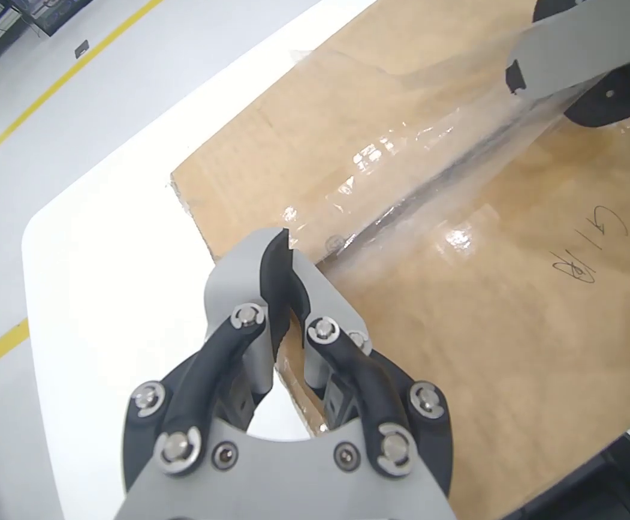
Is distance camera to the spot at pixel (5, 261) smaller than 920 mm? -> no
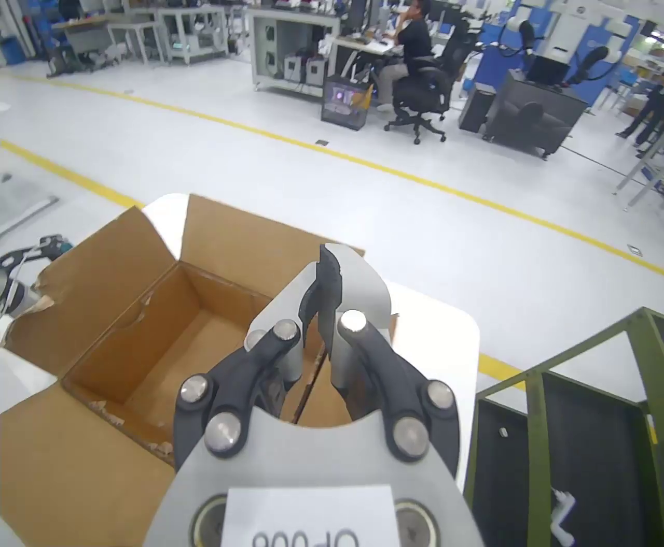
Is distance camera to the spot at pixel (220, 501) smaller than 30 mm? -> no
